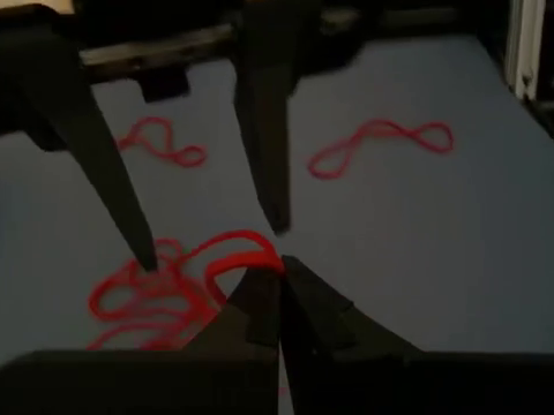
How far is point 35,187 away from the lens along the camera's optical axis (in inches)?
12.02

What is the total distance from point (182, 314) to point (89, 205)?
12.5 centimetres

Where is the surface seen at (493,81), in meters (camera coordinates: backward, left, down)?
(-0.388, -0.214, -0.126)

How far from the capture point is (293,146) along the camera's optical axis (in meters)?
0.335

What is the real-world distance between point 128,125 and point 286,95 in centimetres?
26.1

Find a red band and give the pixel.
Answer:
[239,249]

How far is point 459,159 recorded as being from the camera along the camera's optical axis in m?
0.332

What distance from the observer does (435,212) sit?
0.991 feet

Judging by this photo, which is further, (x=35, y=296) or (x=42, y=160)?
(x=42, y=160)

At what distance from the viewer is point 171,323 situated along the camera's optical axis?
0.249m

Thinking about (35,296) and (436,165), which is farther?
(436,165)

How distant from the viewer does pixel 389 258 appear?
0.280 meters

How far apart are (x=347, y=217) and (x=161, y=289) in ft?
0.498

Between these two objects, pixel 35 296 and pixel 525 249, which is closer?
pixel 35 296

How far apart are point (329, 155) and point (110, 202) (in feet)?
0.793

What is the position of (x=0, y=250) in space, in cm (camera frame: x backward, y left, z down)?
(-27.4, 21.6, 3.4)

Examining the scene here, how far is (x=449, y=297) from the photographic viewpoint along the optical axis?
265mm

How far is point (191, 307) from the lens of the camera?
0.255m
